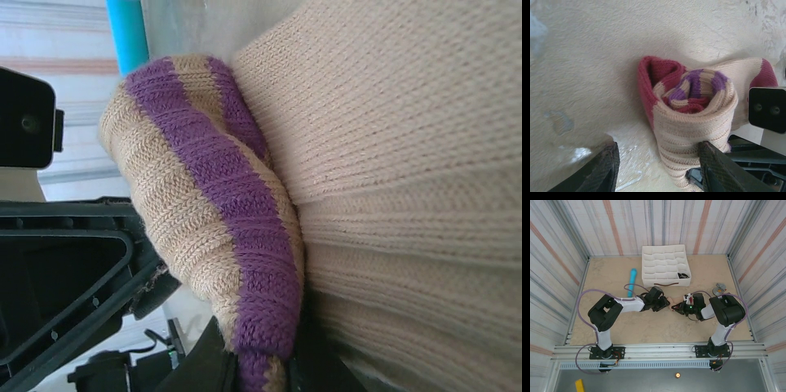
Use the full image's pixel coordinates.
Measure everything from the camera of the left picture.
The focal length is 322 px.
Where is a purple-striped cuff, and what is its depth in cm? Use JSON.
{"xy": [236, 204], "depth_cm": 7.4}
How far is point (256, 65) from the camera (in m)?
0.093
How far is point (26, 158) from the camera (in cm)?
14.7
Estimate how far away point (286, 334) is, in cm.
6.3
